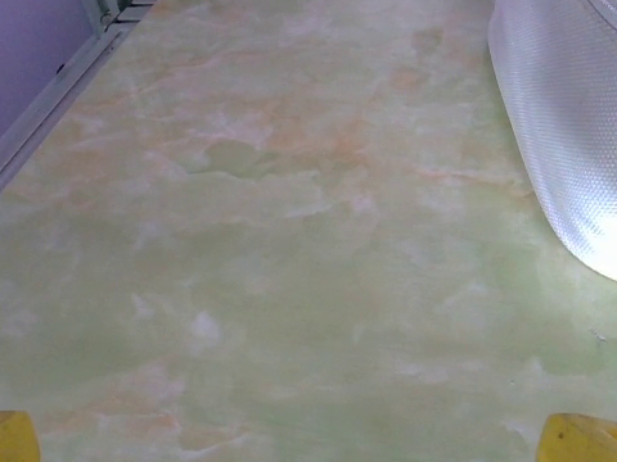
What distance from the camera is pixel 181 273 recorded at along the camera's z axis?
206mm

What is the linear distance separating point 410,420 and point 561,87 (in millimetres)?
128

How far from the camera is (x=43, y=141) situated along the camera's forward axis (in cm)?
27.9

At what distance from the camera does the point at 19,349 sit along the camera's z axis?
186 mm

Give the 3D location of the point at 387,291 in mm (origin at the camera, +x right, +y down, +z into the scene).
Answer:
(30, 23, 194)

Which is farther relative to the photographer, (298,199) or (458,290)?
(298,199)

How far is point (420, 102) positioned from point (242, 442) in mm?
198

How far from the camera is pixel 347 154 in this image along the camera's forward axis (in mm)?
251

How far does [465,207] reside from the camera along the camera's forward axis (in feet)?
0.724

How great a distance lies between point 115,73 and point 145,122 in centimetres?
6.6

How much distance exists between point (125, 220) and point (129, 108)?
9.5 centimetres

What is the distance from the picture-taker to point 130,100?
0.301 meters

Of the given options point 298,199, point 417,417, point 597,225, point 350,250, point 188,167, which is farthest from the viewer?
point 188,167

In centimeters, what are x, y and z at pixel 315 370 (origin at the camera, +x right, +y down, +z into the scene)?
(0.2, 4.8, 17.3)

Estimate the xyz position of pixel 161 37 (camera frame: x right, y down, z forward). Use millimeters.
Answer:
(-103, -135, 352)

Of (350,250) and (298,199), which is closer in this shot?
(350,250)

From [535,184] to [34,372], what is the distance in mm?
213

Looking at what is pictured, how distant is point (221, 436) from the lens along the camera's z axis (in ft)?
0.522

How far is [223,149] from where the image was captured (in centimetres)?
26.1

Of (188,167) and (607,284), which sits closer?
(607,284)

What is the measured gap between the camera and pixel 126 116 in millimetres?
289

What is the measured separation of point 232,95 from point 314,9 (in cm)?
11.5

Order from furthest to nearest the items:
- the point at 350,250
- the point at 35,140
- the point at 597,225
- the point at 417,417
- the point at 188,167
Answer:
the point at 35,140, the point at 188,167, the point at 350,250, the point at 597,225, the point at 417,417
